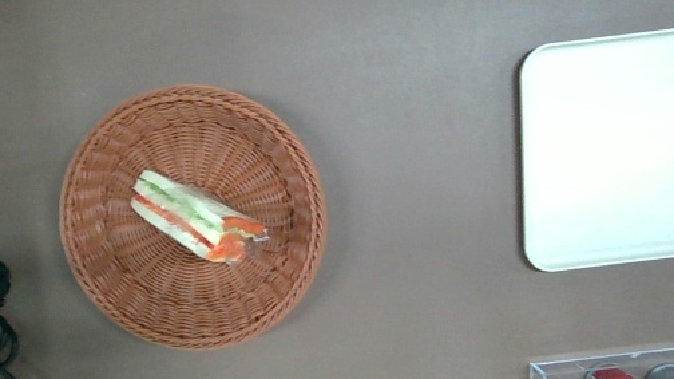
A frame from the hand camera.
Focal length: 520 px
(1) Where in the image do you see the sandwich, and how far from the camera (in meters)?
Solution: (x=198, y=214), 0.515 m
